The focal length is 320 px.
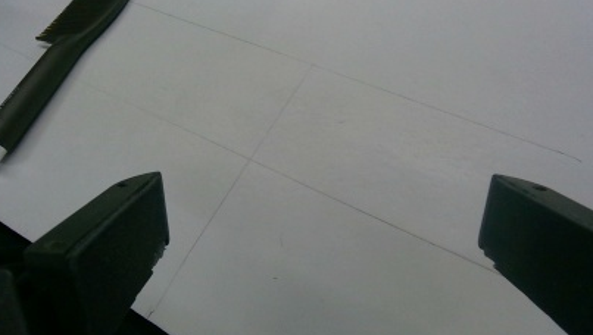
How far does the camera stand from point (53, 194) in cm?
20.6

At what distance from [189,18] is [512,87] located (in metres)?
0.264

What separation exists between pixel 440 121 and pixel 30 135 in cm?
29.2

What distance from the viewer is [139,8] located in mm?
286

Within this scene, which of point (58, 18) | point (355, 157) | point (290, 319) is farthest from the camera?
point (58, 18)

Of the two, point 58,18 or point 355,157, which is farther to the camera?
point 58,18

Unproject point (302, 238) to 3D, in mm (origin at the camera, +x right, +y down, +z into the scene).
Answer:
(3, 42, 187)

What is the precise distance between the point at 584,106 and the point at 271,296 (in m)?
0.245

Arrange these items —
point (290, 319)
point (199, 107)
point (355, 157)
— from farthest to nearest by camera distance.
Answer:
point (199, 107), point (355, 157), point (290, 319)

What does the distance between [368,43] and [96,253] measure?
24.5cm

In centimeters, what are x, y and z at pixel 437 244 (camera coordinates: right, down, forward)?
(8.1, 4.4, 18.3)

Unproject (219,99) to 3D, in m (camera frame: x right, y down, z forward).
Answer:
(-0.057, -0.050, 0.235)

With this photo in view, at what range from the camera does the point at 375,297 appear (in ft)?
0.564

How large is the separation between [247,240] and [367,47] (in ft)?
0.569

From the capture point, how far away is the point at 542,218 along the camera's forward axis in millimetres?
71

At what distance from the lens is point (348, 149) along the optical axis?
213mm

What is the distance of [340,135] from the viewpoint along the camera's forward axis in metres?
0.217

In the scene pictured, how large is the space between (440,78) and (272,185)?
5.82 inches

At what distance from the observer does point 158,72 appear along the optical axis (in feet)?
0.818

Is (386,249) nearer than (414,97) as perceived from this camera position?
Yes

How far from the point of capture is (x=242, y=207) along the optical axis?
19.7 centimetres

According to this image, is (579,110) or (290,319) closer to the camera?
(290,319)

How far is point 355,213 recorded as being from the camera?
0.193m
